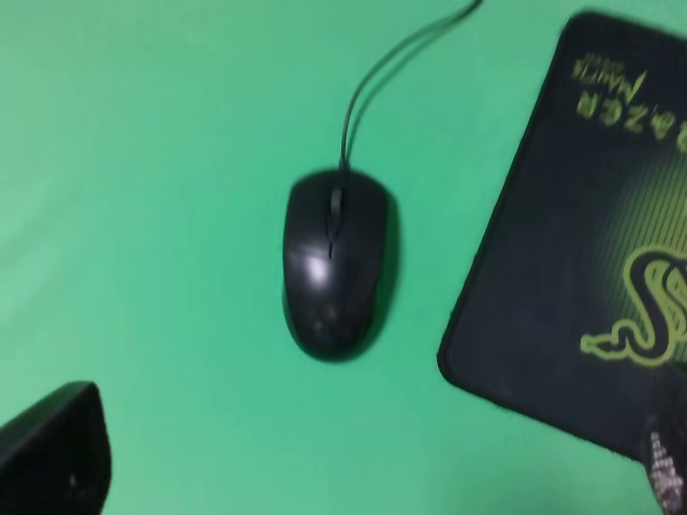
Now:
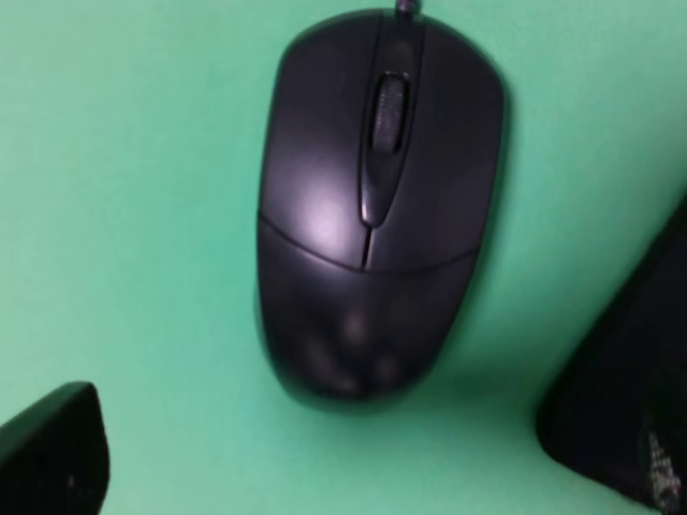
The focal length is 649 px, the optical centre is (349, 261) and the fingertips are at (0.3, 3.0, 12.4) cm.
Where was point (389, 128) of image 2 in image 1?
[336, 205]
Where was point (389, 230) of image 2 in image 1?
[340, 243]
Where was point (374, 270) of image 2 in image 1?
[335, 258]
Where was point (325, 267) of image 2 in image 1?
[313, 260]
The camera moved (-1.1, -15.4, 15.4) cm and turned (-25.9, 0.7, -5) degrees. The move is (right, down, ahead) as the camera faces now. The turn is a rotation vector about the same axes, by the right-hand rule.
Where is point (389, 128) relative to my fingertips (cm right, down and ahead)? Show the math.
Match in image 1: (336, 205)
Lens distortion: small
Without the rotation = (336, 205) rotated by (25.9, -0.7, 5) degrees = (345, -128)
Parallax in y = -128 − 128 = -256 px
Pixels from centre = -128 − 261 = -389 px
Depth = (focal length × move down − pixels from centre × move ahead) / parallax = (649 × (-15.4) − (-389) × 15.4) / (-256) = (-9994.6 − (-5990.6)) / (-256) = -4004 / (-256) = 15.6 cm
Right of the camera = (x − centre x) × depth / focal length = (389 − 349) × 15.6 / 649 = 1.0 cm
Down from the camera = (y − centre y) × depth / focal length = (128 − 261) × 15.6 / 649 = -3.2 cm
From the fingertips = (right, down, depth) − fingertips = (1.0, -3.2, 15.6) − (0.3, 3.0, 12.4) = (0.7, -6.2, 3.2) cm
Between the fingers? no
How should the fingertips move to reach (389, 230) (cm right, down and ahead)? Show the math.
Match in image 1: (340, 243)
Lens distortion: small
Without the rotation = (340, 243) rotated by (25.9, -0.7, 5) degrees = (346, -78)
Parallax in y = -78 − 230 = -308 px
Pixels from centre = -78 − 261 = -339 px
Depth = (focal length × move down − pixels from centre × move ahead) / parallax = (649 × (-15.4) − (-339) × 15.4) / (-308) = (-9994.6 − (-5220.6)) / (-308) = -4774 / (-308) = 15.5 cm
Right of the camera = (x − centre x) × depth / focal length = (389 − 349) × 15.5 / 649 = 1.0 cm
Down from the camera = (y − centre y) × depth / focal length = (230 − 261) × 15.5 / 649 = -0.7 cm
From the fingertips = (right, down, depth) − fingertips = (1.0, -0.7, 15.5) − (0.3, 3.0, 12.4) = (0.7, -3.7, 3.1) cm
Between the fingers? no
